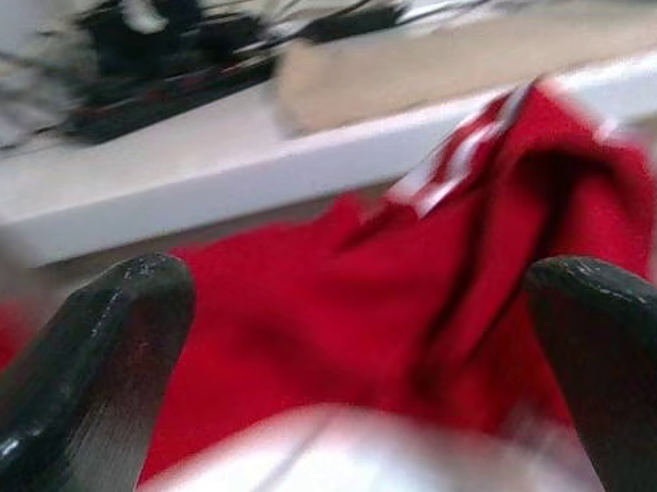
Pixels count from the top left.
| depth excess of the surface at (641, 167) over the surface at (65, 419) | 5.1 inches |
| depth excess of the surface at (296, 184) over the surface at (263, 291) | 7.0 inches |
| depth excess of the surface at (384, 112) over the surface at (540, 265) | 11.7 inches |
